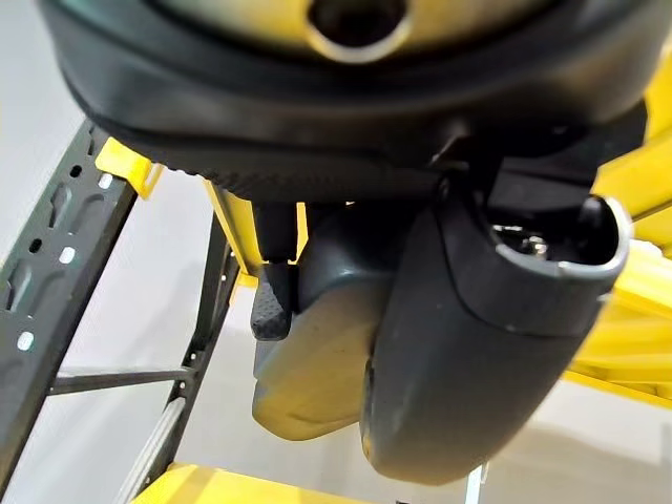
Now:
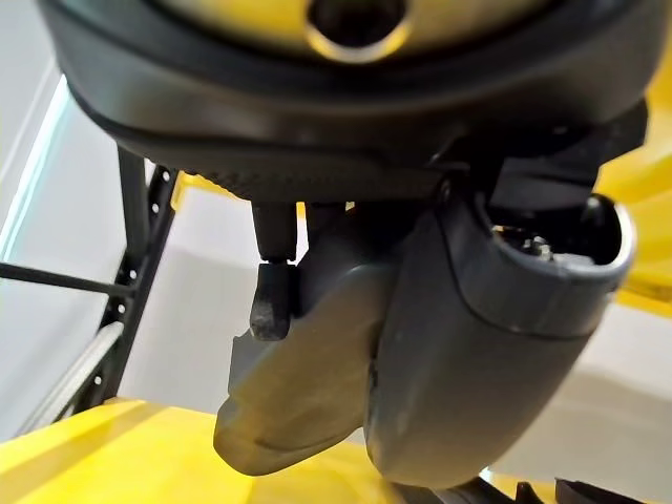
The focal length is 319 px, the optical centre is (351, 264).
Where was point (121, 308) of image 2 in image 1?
[182, 384]
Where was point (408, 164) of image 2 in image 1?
on the gripper
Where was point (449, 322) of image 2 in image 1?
on the gripper
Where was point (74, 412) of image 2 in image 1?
[147, 480]
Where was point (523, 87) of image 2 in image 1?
on the gripper
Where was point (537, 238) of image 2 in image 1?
on the gripper
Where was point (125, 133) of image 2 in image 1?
on the gripper
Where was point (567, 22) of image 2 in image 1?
on the gripper
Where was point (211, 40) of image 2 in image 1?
on the gripper
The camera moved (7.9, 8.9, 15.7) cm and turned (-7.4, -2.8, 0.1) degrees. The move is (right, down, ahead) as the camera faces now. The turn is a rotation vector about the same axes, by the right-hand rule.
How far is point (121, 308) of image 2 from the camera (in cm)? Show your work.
Match in image 1: (182, 384)
Lens distortion: small
Corrected for the turn = (182, 384) rotated by (7.4, 2.8, -0.1) degrees = (208, 337)
Shift in x = 208 − 121 = 87 px
Pixels from centre = 208 − 351 = -143 px
Depth = (focal length × move right − pixels from centre × move ahead) / shift = (319 × 7.9 − (-143) × 15.7) / 87 = (2520.1 − (-2245.1)) / 87 = 4765.2 / 87 = 54.8 cm
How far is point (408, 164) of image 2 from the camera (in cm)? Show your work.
Match in image 1: it moves with the camera, so can't triangulate
Depth ≈ 6.0 cm
